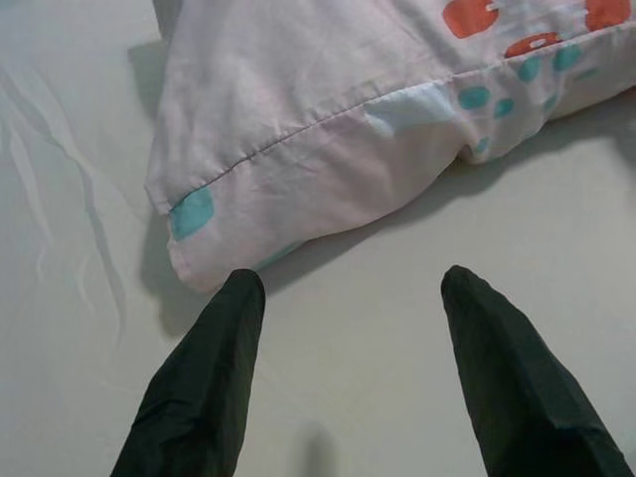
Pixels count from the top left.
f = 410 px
Query: What is the true 3D distance from the surface at 107,289 to the surface at 303,332?
Result: 14cm
Query: distance from camera to the surface at 107,289?
Result: 28cm
Query: Please determine how far apart the surface at 558,194 and the surface at 423,262 are.
Result: 10cm
